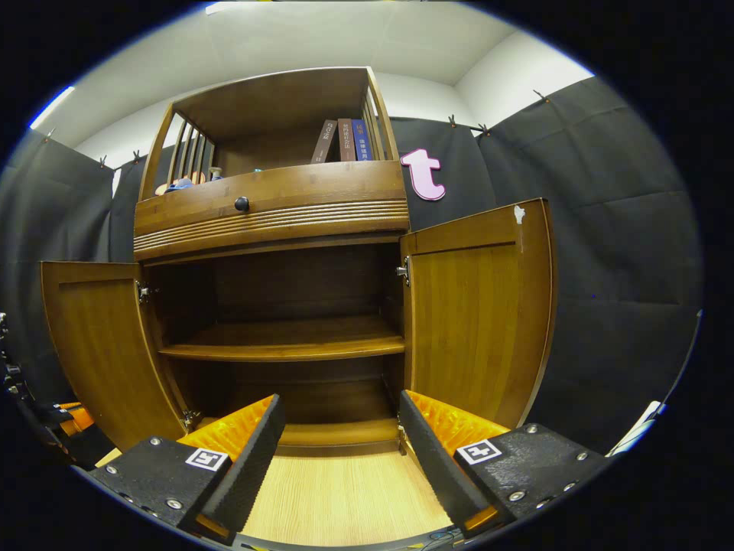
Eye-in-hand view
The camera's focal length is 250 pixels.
* **camera-to-dark knob at (241, 204) distance (centimetres):** 37.6
* **distance from camera to the surface at (443, 116) (centimetres):** 118.9
* **the surface at (412, 158) vs the surface at (228, 408) nearer:** surface at (228, 408)
* **Distance (the dark knob at (241, 204), the surface at (388, 314)) (centimetres):** 51.7
* **the surface at (368, 118) camera range (centimetres):** 63.1
* **the surface at (228, 408) → the surface at (370, 418) length (centimetres):** 48.4
* **range to the surface at (388, 314) (centimetres):** 71.0
* **the surface at (523, 353) depth (centimetres):** 17.6
